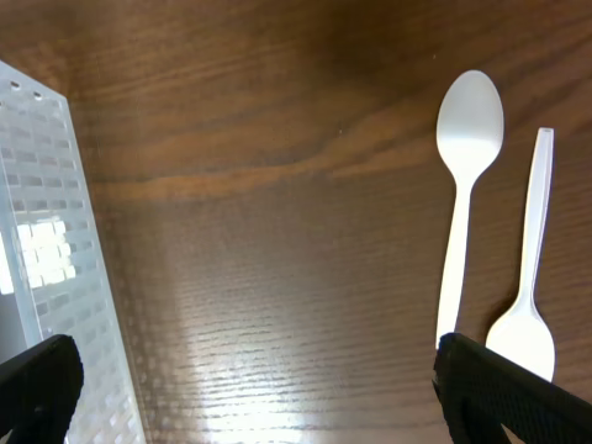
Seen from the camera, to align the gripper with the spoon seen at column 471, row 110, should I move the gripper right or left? Right.
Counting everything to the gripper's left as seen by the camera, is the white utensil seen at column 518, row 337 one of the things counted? No.
